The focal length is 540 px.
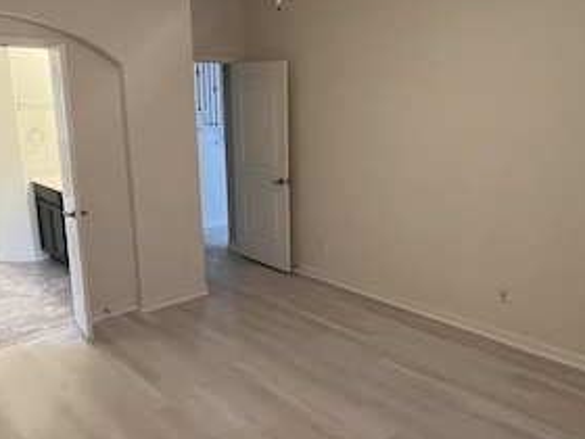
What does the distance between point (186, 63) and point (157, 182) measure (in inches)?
38.8

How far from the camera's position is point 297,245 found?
5400 mm

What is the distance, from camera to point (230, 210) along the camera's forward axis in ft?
19.9

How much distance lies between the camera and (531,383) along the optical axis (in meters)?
3.20

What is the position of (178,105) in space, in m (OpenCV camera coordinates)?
(-0.90, -0.93, 4.41)

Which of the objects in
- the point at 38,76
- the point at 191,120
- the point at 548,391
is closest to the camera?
the point at 548,391

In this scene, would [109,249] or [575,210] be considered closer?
[575,210]

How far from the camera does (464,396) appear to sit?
122 inches

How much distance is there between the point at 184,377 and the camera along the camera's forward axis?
3435mm

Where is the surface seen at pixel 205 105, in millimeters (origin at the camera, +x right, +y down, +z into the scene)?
(-1118, -1525, 7240)

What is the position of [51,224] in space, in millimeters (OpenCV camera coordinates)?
(-2373, 44, 5550)

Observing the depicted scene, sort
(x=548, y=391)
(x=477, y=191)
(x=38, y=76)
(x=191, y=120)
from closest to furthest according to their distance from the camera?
1. (x=548, y=391)
2. (x=477, y=191)
3. (x=191, y=120)
4. (x=38, y=76)

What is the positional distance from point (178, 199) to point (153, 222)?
28 cm

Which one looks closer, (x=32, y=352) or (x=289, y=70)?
(x=32, y=352)

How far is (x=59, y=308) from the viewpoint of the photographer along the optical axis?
4.62 metres

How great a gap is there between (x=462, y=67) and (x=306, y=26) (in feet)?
5.42

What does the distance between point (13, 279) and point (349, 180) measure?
11.0ft

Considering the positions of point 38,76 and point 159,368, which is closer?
point 159,368

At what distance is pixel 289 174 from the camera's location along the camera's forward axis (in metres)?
5.18

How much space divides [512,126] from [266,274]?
282cm

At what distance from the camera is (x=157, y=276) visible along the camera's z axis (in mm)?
4590

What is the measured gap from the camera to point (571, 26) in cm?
305

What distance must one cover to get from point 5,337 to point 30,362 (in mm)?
531
